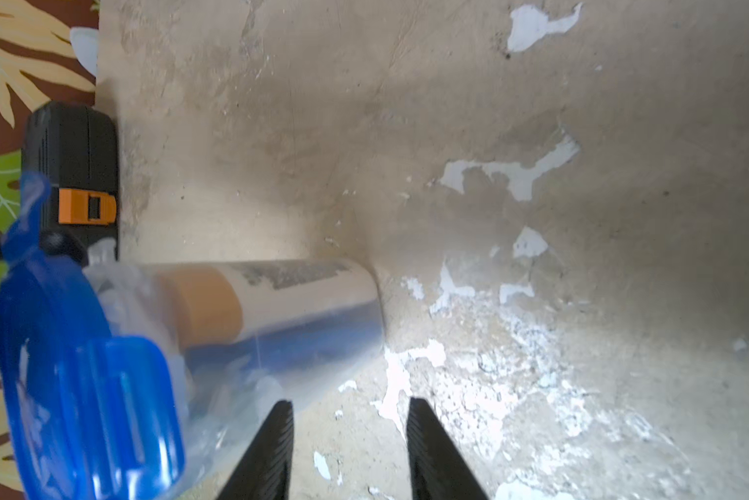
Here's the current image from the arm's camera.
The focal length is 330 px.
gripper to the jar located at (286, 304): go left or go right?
left
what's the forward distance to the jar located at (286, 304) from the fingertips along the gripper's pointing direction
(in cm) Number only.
5.0
